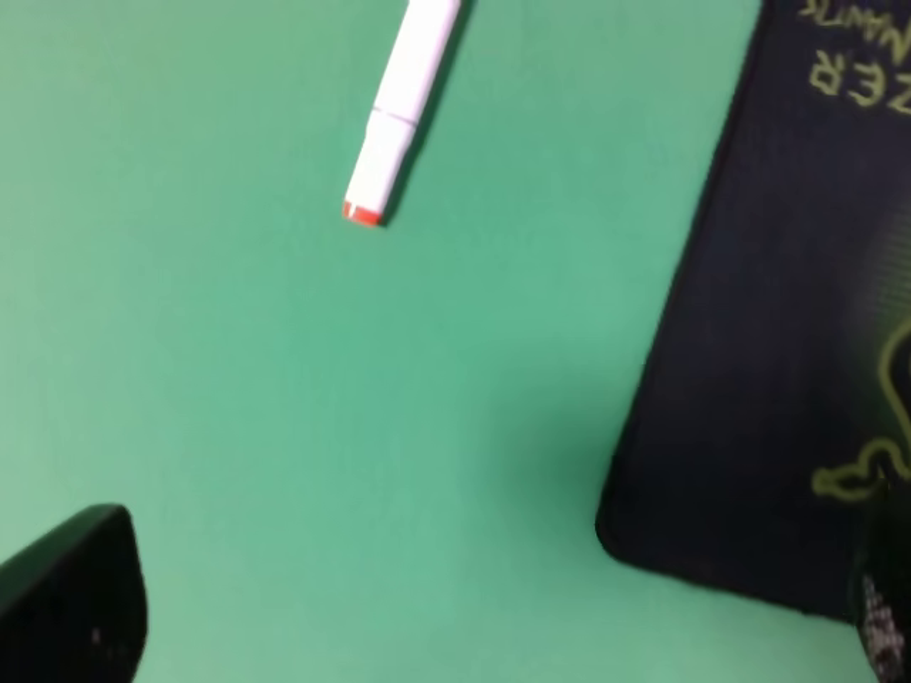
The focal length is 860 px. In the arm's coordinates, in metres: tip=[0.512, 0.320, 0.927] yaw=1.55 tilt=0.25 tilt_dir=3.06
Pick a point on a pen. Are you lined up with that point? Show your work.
Pen: pixel (403, 107)
Where the gripper would land: (461, 349)
Gap right in the image ≈ -0.019 m
Gap up in the image ≈ 0.083 m
Image right, in the arm's axes = (cos(yaw), sin(yaw)) = (cos(1.55), sin(1.55)) = (0.021, 1.000)
Image up, in the arm's axes = (-sin(yaw), cos(yaw)) = (-1.000, 0.021)
Move = gap right · image right + gap up · image up = -0.019 · (0.021, 1.000) + 0.083 · (-1.000, 0.021) = (-0.083, -0.017) m
Target = tip + move = (0.512, 0.320) + (-0.083, -0.017) = (0.429, 0.303) m
Length of the move = √((-0.083)² + (-0.017)²) = 0.085 m
Lined up (within 0.02 m)? 0.085 ≥ 0.02, so no
